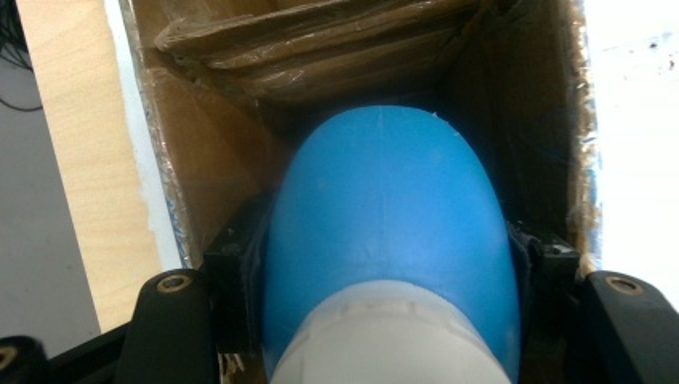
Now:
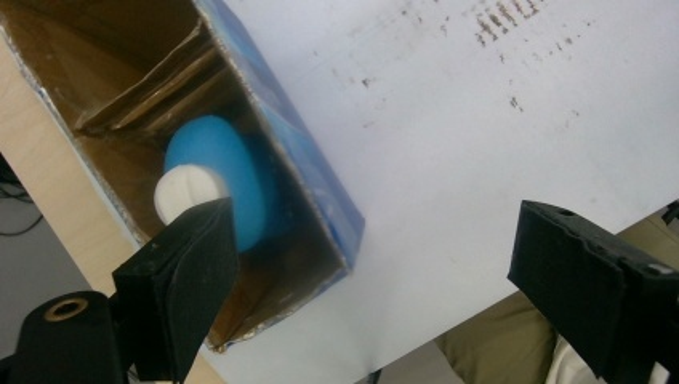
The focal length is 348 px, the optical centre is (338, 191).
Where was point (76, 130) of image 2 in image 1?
[153, 49]
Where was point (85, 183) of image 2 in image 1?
[117, 105]
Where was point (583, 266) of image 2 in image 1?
on the gripper
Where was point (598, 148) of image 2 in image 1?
out of view
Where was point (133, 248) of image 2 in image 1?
[149, 214]
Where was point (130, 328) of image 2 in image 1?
on the gripper
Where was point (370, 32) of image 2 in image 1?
[594, 56]
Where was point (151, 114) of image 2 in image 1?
[280, 63]
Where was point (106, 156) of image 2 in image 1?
[190, 120]
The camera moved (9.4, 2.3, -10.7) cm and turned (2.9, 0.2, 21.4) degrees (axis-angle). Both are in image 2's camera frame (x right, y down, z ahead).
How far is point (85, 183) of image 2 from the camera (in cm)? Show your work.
In image 1: (117, 105)
Lens distortion: small
Without the rotation = (117, 105) rotated by (-2.9, -0.2, -21.4) degrees = (104, 209)
Parallax in y = 209 - 183 = 26 px
Pixels from centre = 209 - 191 = 18 px
Depth = (focal length * move down - pixels from centre * move ahead) / parallax = (348 * 2.3 - 18 * (-10.7)) / 26 = (800.4 - (-192.6)) / 26 = 993 / 26 = 38.2 cm
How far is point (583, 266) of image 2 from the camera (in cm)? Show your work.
In image 1: it moves with the camera, so can't triangulate
Depth ~ 7.0 cm
